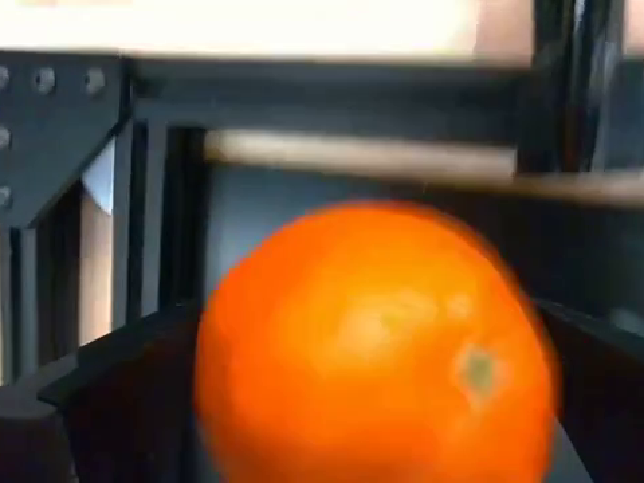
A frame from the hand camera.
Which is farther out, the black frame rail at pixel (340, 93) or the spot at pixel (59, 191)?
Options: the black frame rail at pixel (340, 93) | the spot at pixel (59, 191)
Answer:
the spot at pixel (59, 191)
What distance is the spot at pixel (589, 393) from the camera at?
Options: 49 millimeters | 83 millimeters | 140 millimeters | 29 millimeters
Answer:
83 millimeters
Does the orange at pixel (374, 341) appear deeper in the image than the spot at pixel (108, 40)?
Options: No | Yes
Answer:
No
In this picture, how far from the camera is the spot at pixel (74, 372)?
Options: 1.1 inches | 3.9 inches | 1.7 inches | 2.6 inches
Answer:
2.6 inches
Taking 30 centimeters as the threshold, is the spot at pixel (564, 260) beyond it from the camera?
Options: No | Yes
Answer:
No
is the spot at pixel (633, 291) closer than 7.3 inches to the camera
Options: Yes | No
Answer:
Yes
